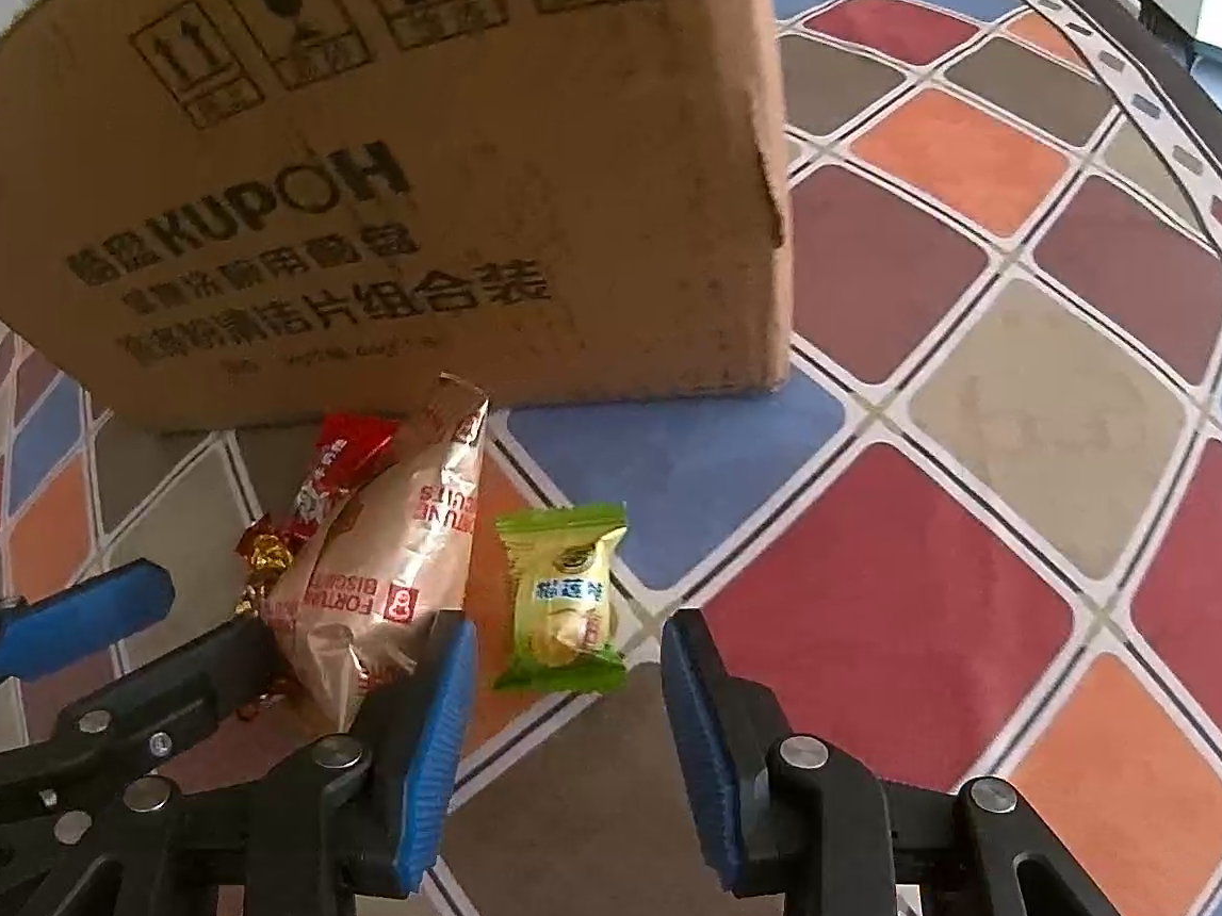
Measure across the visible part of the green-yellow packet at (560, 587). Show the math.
True size ≈ 3.9 cm
Opposite edges: (560, 509), (560, 689)
Apparent size = 689 − 509 = 180 px
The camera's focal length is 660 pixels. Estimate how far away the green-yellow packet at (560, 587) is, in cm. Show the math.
Distance from the camera = focal length × true size / apparent size = 660 × 3.9 / 180 = 14.3 cm
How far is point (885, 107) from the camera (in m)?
0.205
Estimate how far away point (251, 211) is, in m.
0.112
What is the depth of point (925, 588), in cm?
12.6
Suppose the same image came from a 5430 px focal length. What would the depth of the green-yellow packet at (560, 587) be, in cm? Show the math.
Distance from the camera = focal length × true size / apparent size = 5430 × 3.9 / 180 = 117.7 cm
